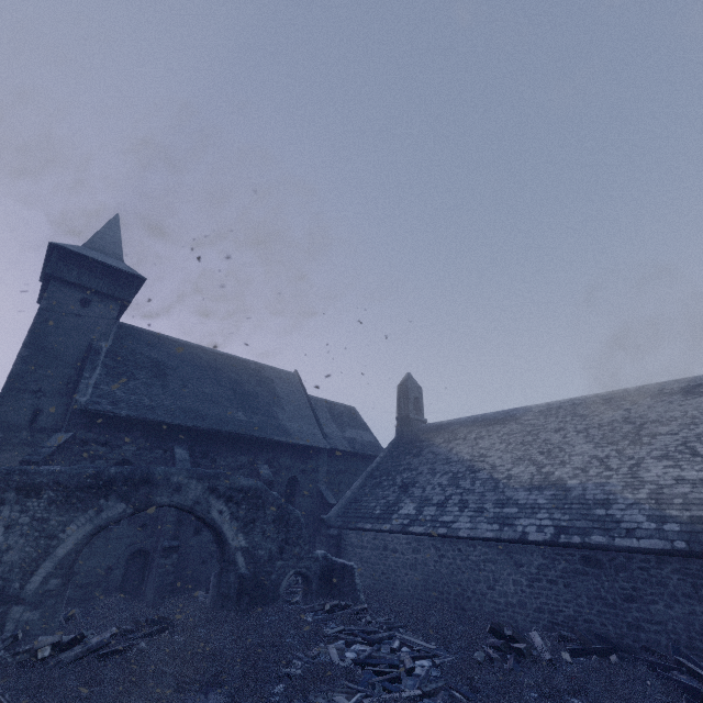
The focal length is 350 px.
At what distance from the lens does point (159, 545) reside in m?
14.3

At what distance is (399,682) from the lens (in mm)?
8008

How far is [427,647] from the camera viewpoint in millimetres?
9773

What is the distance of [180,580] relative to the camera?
15203 mm

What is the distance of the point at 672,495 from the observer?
10578 mm

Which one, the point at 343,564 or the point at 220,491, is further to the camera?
the point at 343,564

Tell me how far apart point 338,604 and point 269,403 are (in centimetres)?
1238

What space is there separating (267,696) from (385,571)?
31.4 feet

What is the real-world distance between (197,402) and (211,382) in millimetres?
2267

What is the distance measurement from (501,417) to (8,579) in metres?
20.7

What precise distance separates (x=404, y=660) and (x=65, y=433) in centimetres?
1448

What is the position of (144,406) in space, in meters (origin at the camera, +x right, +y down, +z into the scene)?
(-9.67, 2.59, 16.42)

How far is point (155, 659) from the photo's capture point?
815cm

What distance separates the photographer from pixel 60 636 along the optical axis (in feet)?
27.9

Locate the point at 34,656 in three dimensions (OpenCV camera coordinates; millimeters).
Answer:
(-7170, 6897, 7953)

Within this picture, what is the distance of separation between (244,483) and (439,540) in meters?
8.20

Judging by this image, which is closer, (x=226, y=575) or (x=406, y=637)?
(x=406, y=637)

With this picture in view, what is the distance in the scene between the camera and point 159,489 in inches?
473

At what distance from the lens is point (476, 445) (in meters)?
18.6

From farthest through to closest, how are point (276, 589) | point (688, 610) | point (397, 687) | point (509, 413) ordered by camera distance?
point (509, 413) → point (276, 589) → point (688, 610) → point (397, 687)

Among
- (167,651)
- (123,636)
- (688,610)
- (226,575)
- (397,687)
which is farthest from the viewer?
(226,575)

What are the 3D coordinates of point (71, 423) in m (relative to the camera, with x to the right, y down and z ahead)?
(-11.37, 2.93, 14.30)

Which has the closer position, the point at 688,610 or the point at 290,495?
the point at 688,610
